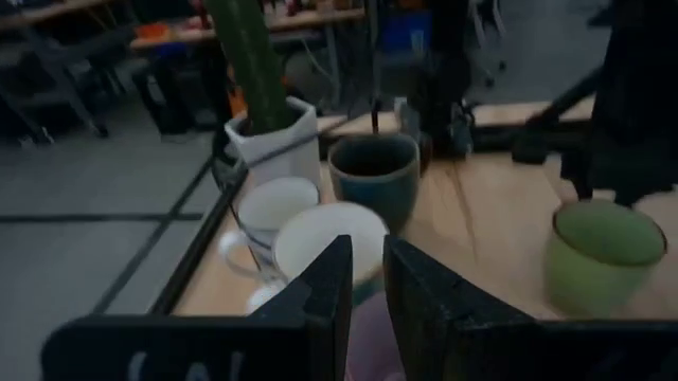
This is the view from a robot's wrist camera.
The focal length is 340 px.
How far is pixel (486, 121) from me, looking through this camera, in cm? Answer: 67.1 cm.
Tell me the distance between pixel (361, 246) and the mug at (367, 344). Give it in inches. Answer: 2.8 in.
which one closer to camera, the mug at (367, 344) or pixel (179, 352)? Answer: Pixel (179, 352).
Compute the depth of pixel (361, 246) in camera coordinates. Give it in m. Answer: 0.266 m.
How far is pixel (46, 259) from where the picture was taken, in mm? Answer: 1939 mm.
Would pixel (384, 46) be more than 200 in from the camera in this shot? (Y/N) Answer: N.
